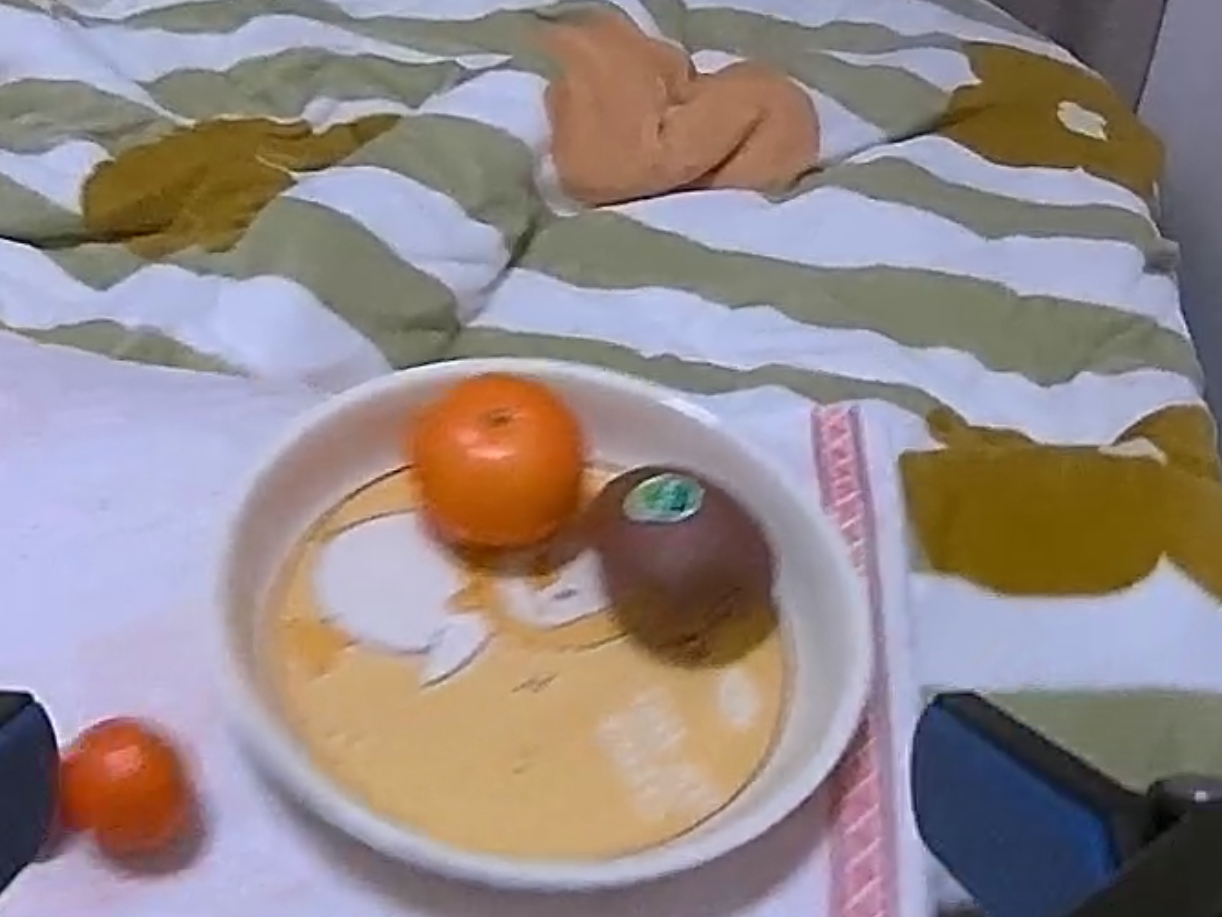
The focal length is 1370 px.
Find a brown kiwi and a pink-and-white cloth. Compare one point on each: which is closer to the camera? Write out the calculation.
Brown kiwi: pixel (681, 559), depth ≈ 40.2 cm
Pink-and-white cloth: pixel (22, 520), depth ≈ 44.3 cm
Depths: 40.2 < 44.3
Closer to the camera: brown kiwi
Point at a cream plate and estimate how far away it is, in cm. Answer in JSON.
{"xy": [791, 744], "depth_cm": 39.0}
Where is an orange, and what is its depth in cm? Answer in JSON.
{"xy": [498, 460], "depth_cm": 42.6}
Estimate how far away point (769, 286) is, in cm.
89.8
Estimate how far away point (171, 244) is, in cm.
86.1
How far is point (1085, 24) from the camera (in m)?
1.382
